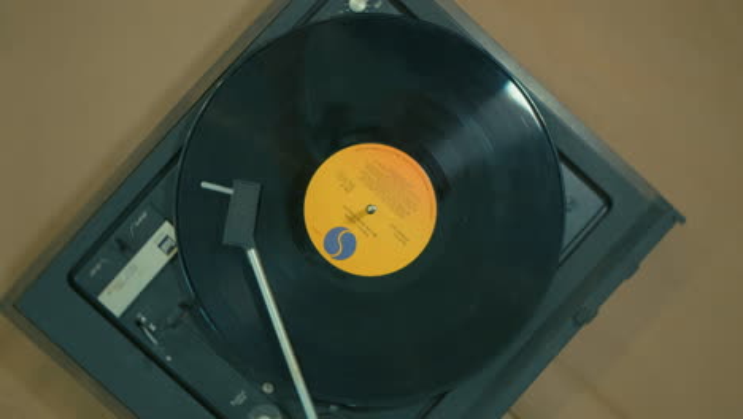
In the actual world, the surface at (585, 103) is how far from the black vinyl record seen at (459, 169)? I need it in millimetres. 207 mm
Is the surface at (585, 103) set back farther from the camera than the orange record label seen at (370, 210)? yes
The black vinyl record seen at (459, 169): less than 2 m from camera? yes
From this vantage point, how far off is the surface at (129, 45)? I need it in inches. 39 in
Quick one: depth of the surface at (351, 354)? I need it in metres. 0.86 m
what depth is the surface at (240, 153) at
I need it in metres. 0.86 m
